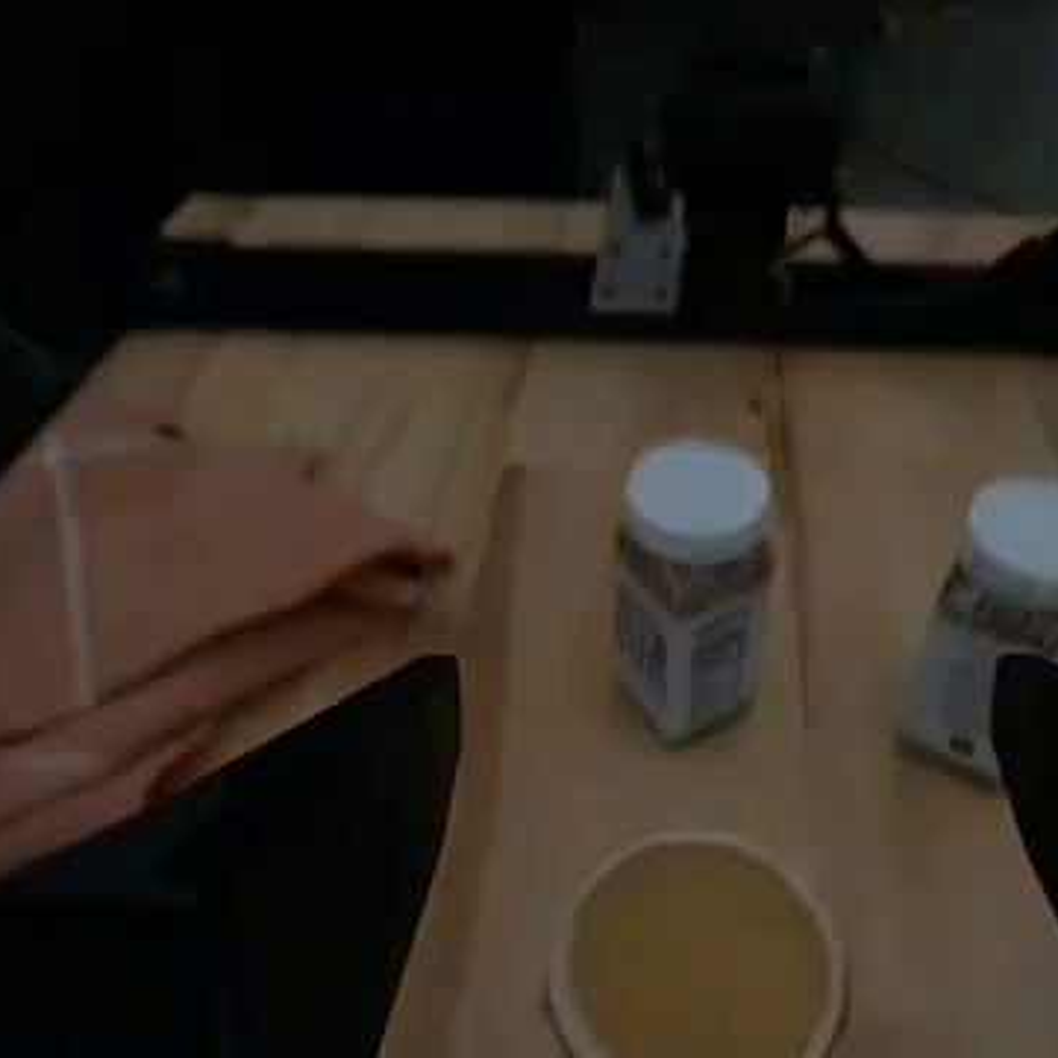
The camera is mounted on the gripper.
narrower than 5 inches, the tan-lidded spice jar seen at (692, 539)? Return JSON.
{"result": true}
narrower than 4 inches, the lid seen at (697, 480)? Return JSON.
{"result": true}
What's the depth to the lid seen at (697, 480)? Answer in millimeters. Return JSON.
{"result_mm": 303}
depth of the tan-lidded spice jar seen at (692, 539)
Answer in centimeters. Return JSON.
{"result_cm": 28.9}
